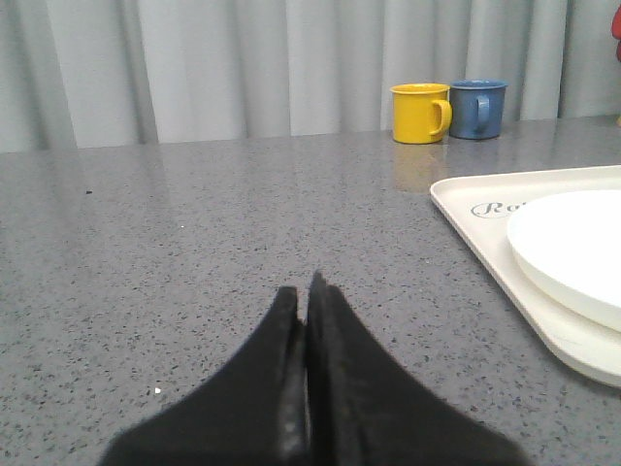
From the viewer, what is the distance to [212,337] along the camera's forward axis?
0.860 feet

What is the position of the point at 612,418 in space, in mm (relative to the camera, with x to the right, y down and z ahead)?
(123, 84, 194)

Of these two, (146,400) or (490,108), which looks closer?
(146,400)

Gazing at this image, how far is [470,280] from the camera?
0.987 ft

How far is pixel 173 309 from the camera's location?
11.48 inches

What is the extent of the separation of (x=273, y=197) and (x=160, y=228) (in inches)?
4.40

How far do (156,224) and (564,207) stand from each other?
0.332 m

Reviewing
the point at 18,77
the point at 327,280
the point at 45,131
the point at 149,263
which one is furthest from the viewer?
the point at 45,131

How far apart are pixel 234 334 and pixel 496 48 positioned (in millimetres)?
594

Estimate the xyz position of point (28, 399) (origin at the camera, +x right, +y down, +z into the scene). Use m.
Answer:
(-0.134, 0.089, 0.227)

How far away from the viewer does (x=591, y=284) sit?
0.280 metres

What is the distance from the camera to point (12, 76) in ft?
2.170

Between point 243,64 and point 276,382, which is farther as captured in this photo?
point 243,64

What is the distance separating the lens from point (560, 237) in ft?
1.112

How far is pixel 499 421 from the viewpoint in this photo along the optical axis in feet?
0.647

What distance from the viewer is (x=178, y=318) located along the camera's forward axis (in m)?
0.281

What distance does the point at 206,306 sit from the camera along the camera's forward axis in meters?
0.293

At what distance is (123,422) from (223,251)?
6.48 inches

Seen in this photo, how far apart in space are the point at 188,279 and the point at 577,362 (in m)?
0.232

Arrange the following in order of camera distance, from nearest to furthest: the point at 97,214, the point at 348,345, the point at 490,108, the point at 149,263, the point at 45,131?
the point at 348,345 < the point at 149,263 < the point at 97,214 < the point at 490,108 < the point at 45,131

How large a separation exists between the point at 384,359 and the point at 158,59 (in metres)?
0.664

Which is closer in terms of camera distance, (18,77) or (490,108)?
(490,108)

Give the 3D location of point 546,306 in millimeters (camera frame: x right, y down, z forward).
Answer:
(131, 53, 267)
